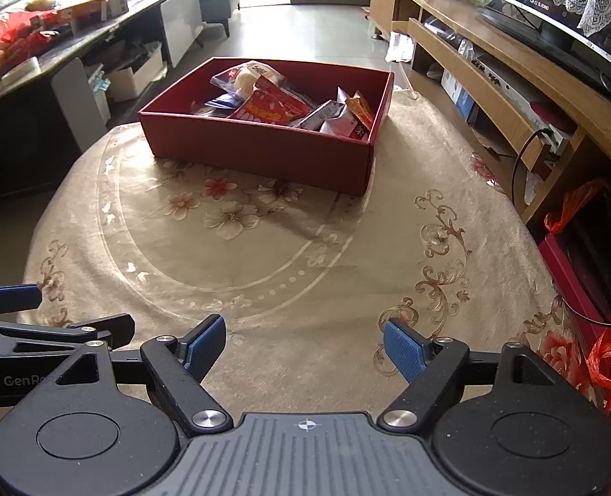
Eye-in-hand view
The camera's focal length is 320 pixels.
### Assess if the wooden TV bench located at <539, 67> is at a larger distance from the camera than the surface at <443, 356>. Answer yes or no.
yes

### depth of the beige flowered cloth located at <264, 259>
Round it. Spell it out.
twenty-nine centimetres

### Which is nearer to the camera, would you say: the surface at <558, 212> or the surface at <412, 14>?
the surface at <558, 212>

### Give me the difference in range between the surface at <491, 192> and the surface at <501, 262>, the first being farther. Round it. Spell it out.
five centimetres

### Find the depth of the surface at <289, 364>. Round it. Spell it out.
twenty-four centimetres

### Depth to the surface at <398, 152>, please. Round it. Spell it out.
thirty-eight centimetres

